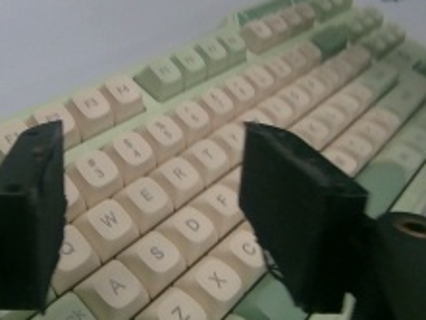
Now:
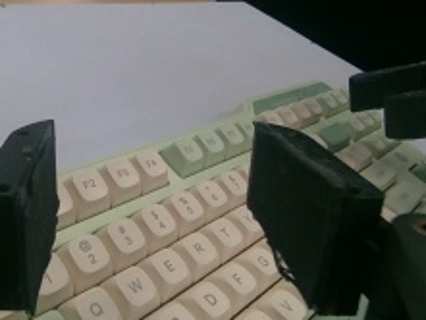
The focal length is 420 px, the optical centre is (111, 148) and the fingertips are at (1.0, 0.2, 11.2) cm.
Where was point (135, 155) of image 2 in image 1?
[105, 83]
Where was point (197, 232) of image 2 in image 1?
[177, 157]
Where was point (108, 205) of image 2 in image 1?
[78, 139]
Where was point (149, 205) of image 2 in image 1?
[122, 133]
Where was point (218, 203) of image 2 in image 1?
[199, 124]
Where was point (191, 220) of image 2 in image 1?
[170, 145]
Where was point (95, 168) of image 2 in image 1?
[60, 102]
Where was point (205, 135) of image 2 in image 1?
[183, 54]
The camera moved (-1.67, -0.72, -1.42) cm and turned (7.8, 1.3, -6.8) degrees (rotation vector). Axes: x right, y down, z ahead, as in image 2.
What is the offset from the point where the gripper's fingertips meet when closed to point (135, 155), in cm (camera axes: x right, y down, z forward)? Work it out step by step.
Match in image 1: (105, 83)
Lens distortion: small
Corrected for the turn = (105, 83) rotated by (-7.8, -1.3, 6.8) degrees = (100, 140)
Disparity in x = 100 - 135 = -35 px
Pixels from centre = 100 - 111 = -11 px
Depth = (focal length * move right - pixels from centre * move ahead) / disparity = (420 * (-1.67) - (-11) * (-1.42)) / (-35) = (-701.4 - 15.62) / (-35) = -717.02 / (-35) = 20.5 cm
Right of the camera = (x - centre x) * depth / focal length = (135 - 111) * 20.5 / 420 = 1.2 cm
Down from the camera = (y - centre y) * depth / focal length = (155 - 148) * 20.5 / 420 = 0.3 cm
From the fingertips = (right, down, depth) - fingertips = (1.2, 0.3, 20.5) - (1.0, 0.2, 11.2) = (0.2, 0.1, 9.3) cm
Between the fingers? no
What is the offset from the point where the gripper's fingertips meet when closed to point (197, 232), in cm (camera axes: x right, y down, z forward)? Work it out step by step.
Match in image 1: (177, 157)
Lens distortion: small
Corrected for the turn = (177, 157) rotated by (-7.8, -1.3, 6.8) degrees = (163, 222)
Disparity in x = 163 - 197 = -34 px
Pixels from centre = 163 - 111 = 52 px
Depth = (focal length * move right - pixels from centre * move ahead) / disparity = (420 * (-1.67) - 52 * (-1.42)) / (-34) = (-701.4 - (-73.84)) / (-34) = -627.56 / (-34) = 18.5 cm
Right of the camera = (x - centre x) * depth / focal length = (197 - 111) * 18.5 / 420 = 3.8 cm
Down from the camera = (y - centre y) * depth / focal length = (232 - 148) * 18.5 / 420 = 3.7 cm
From the fingertips = (right, down, depth) - fingertips = (3.8, 3.7, 18.5) - (1.0, 0.2, 11.2) = (2.8, 3.5, 7.3) cm
Between the fingers? no
